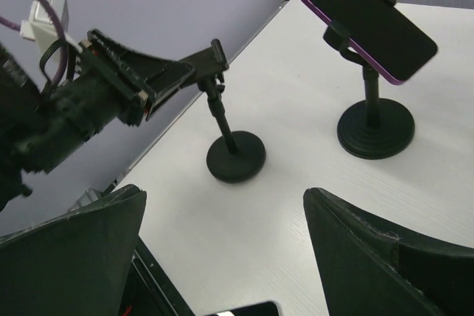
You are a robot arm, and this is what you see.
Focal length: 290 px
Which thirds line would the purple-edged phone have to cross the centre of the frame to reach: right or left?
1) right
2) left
2) left
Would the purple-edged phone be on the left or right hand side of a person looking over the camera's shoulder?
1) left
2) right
2) right
